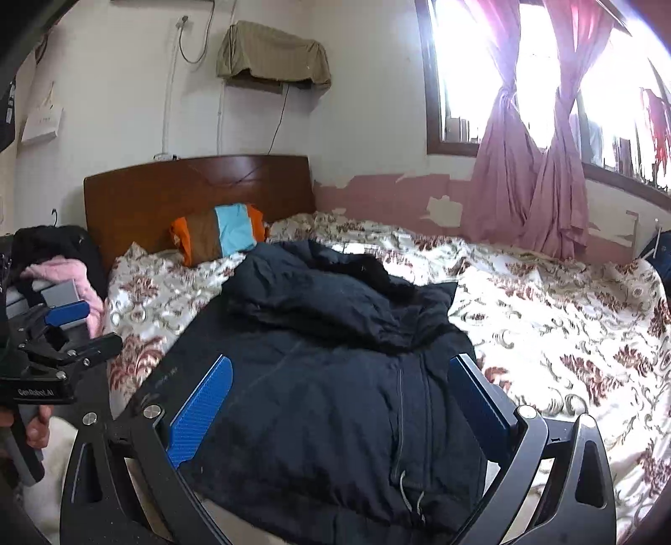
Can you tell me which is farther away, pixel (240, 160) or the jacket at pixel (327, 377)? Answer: Pixel (240, 160).
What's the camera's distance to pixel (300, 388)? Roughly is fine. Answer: About 289 mm.
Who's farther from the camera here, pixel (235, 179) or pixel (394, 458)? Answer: Pixel (235, 179).
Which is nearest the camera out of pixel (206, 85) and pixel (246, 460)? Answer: Pixel (246, 460).
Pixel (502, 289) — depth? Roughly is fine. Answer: About 512 mm.
